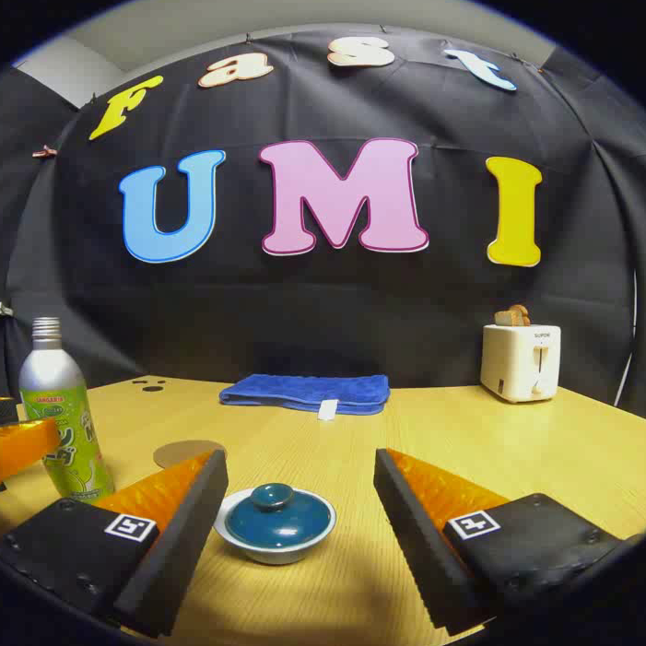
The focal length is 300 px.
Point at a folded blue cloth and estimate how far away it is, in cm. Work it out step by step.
Location: (306, 392)
Edges: (219, 394), (389, 396)
Apparent span = √((389 - 219)² + (396 - 394)²) = 170 px
True span ≈ 37.5 cm
Depth = focal length · true span / apparent span = 300 · 37.5 / 170 = 66.2 cm
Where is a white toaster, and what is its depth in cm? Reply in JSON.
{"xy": [521, 361], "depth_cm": 45.5}
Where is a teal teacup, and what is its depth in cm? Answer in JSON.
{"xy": [276, 522], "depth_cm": 13.8}
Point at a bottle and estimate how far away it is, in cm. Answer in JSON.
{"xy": [63, 412], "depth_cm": 16.9}
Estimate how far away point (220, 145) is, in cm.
64.6
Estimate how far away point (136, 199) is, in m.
0.71
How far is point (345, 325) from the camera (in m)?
0.72
